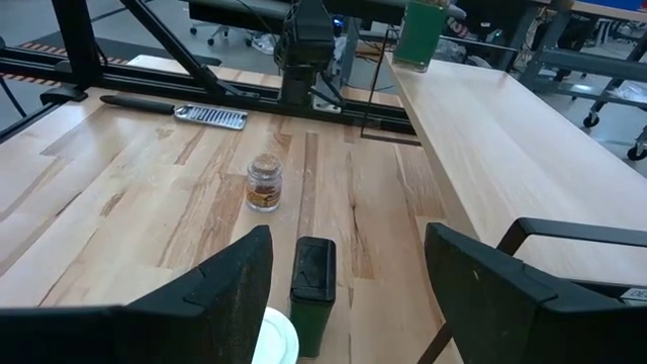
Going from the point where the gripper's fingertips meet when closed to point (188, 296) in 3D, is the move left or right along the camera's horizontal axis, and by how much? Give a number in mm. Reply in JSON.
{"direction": "left", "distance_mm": 35}

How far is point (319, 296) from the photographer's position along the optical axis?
22.1 cm

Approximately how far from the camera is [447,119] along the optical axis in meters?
0.327

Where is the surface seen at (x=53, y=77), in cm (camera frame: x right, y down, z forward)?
(-46.5, -18.2, 56.6)

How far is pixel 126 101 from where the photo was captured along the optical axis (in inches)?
20.95

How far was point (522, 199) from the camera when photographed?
0.233 metres

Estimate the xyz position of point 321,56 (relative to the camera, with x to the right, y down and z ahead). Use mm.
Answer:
(1, -204, 531)

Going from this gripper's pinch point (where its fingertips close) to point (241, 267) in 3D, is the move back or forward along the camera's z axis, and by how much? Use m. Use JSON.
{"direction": "back", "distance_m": 0.036}

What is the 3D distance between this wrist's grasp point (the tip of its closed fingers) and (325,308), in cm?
13.1

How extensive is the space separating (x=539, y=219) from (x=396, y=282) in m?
0.204

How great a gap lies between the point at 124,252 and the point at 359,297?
233 mm

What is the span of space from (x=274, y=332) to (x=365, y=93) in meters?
0.621

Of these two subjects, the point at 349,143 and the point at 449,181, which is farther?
the point at 349,143

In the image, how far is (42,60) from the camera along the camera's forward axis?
0.592 metres

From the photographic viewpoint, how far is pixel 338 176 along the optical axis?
0.476 meters

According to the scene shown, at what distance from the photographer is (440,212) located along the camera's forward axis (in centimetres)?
44.7

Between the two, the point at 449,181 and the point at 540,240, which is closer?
the point at 540,240

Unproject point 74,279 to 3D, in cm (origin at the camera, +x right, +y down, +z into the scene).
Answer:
(-21.9, 8.6, 28.9)

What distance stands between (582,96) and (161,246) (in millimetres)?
3385

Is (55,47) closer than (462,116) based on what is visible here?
No

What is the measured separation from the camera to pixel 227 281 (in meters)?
0.067

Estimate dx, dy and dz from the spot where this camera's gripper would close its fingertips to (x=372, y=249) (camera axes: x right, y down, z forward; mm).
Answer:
(47, 57, 265)

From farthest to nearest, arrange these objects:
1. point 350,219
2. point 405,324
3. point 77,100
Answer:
point 77,100
point 350,219
point 405,324

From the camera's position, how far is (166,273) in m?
0.309

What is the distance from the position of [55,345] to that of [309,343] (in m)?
0.242

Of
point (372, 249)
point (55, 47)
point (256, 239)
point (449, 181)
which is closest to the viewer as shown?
point (256, 239)

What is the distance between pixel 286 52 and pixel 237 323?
1.675 ft
